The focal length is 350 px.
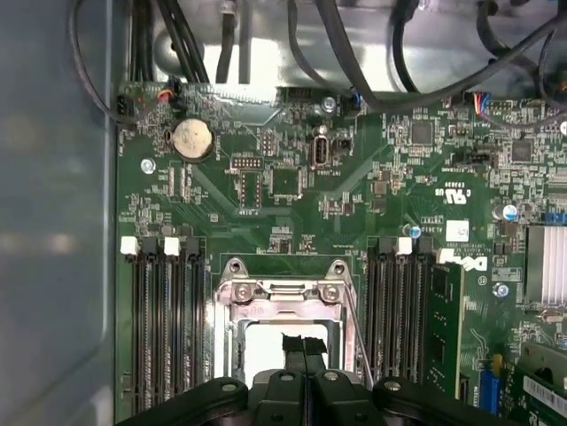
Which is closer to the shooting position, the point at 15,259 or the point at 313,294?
the point at 15,259

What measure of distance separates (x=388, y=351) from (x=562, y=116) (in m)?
0.17

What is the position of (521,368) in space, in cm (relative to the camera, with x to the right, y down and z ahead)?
(11.9, 7.5, 17.2)

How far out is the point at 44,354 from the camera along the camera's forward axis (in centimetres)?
13.0

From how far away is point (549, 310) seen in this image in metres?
0.20

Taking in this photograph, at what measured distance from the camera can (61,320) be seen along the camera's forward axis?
0.462 feet

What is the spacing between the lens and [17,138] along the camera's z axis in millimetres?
113

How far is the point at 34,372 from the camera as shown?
124 millimetres

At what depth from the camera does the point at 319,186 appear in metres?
0.19

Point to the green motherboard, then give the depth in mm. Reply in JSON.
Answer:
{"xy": [292, 190], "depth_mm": 190}

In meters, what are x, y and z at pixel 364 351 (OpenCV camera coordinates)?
(0.045, 0.073, 0.192)

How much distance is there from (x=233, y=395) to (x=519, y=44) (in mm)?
208

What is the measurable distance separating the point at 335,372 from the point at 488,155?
14.3 centimetres

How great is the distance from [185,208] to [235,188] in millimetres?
28

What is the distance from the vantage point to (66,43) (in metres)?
0.14

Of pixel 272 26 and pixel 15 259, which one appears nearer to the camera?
pixel 15 259

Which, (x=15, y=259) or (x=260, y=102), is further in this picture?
(x=260, y=102)

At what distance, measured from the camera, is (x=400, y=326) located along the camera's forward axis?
0.19 metres
